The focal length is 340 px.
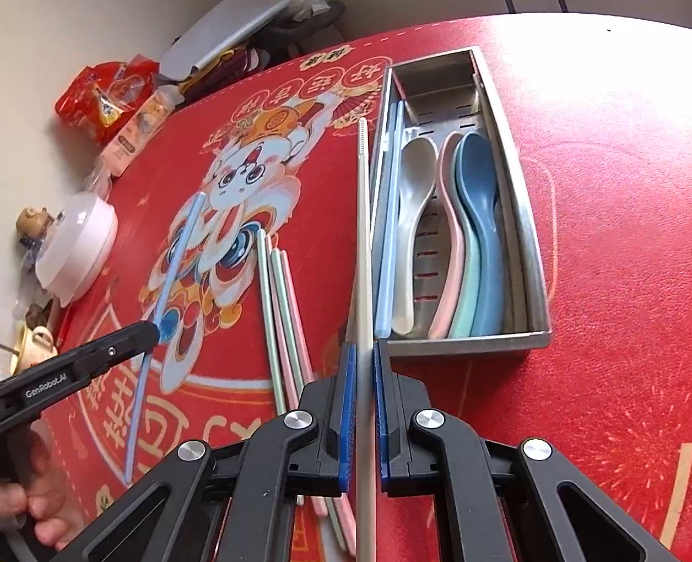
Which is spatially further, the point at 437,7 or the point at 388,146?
the point at 437,7

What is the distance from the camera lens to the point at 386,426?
7.9 cm

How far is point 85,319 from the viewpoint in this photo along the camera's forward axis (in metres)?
0.432

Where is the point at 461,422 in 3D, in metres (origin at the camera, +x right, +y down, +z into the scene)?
(0.028, 0.035, 0.075)

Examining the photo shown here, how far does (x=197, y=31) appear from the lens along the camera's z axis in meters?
0.806

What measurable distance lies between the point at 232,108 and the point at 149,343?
496mm

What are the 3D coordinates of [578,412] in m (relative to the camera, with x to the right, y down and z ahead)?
(0.116, 0.067, 0.133)

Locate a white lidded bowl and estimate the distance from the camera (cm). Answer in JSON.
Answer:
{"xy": [77, 248], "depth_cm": 42.3}

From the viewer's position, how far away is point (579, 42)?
253mm

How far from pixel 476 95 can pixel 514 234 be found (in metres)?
0.180

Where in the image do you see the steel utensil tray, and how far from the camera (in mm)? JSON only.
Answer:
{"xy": [529, 248], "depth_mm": 145}

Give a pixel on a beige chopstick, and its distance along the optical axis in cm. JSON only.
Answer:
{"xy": [363, 237], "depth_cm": 15.2}

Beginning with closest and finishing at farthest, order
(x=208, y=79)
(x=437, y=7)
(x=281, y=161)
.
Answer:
(x=281, y=161)
(x=208, y=79)
(x=437, y=7)

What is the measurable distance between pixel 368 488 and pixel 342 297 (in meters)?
0.144

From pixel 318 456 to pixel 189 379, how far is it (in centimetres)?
23.3

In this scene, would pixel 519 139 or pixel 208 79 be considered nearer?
pixel 519 139

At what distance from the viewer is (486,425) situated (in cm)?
15.3

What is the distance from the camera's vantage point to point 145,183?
1.845 ft

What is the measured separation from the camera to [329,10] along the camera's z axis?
81.6cm

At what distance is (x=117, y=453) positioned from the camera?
0.859 ft
